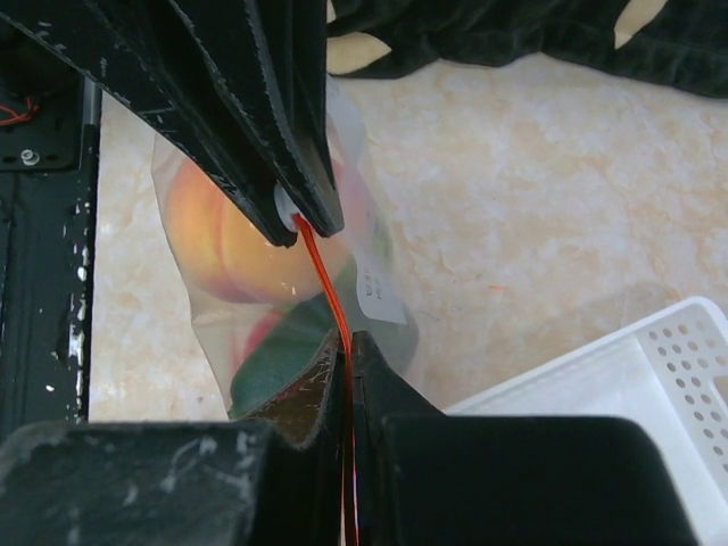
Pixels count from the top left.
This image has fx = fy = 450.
<question>Estimate, in the real 3D scene, the distance from the point at (211, 170) to the peach at pixel (228, 243). [mm]</question>
<answer>57</answer>
<question>Which is at less depth: the peach at pixel (228, 243) or the point at (81, 164)?</question>
<answer>peach at pixel (228, 243)</answer>
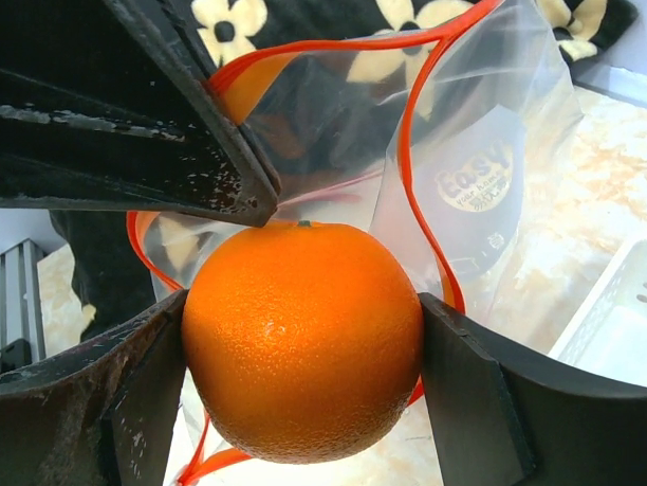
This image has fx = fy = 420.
<question>Estimate, in the real 3D scene, the distance from the orange at pixel (301, 338) to the point at (255, 106). [mm]</question>
<answer>59</answer>
<question>Which is at less depth: the orange at pixel (301, 338) or the point at (57, 430)?</question>
<answer>point at (57, 430)</answer>
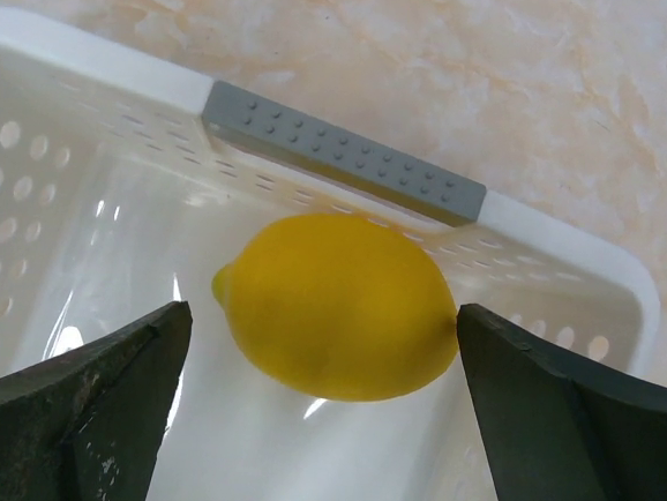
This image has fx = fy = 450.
<question>Estimate, in the real 3D scene, the distance from the point at (419, 417) to the white basket at pixel (567, 246). [mm]</question>
<answer>114</answer>
<question>Which is at less depth: the point at (195, 283) or the point at (441, 359)?</question>
<answer>point at (441, 359)</answer>
